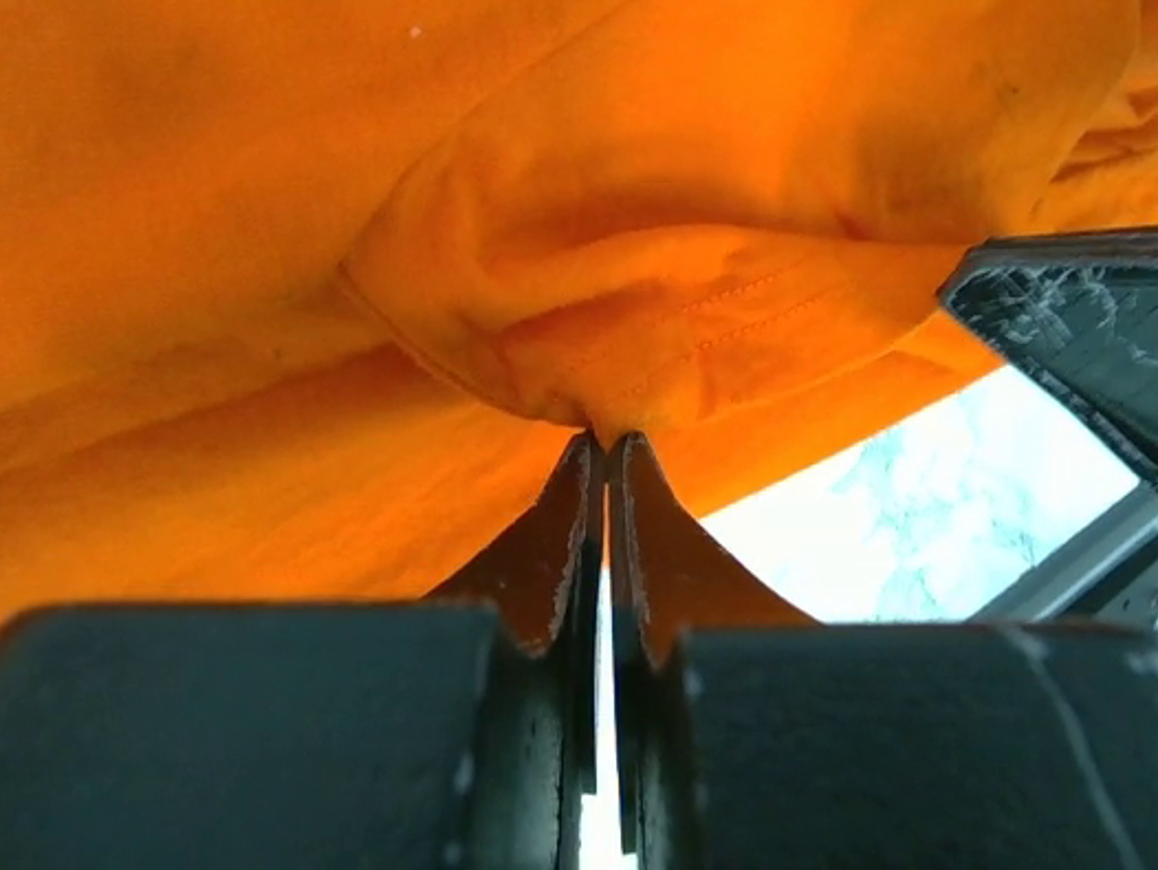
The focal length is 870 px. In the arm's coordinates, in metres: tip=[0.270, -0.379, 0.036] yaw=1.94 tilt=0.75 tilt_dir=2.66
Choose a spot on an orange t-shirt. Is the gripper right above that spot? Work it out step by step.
Orange t-shirt: pixel (340, 78)
Going straight down, the gripper lands at: (559, 418)
Offset right in the image ≈ -0.034 m
Offset up in the image ≈ 0.064 m
Image right, in the arm's axes = (cos(yaw), sin(yaw)) = (cos(1.94), sin(1.94)) = (-0.361, 0.933)
Image up, in the arm's axes = (-sin(yaw), cos(yaw)) = (-0.933, -0.361)
Move = offset right × image right + offset up × image up = -0.034 × (-0.361, 0.933) + 0.064 × (-0.933, -0.361) = (-0.047, -0.055) m
Goal = tip + move = (0.270, -0.379) + (-0.047, -0.055) = (0.223, -0.434) m
Distance to move = √((-0.047)² + (-0.055)²) = 0.072 m
Lined up (within 0.02 m)? 0.072 ≥ 0.02, so no
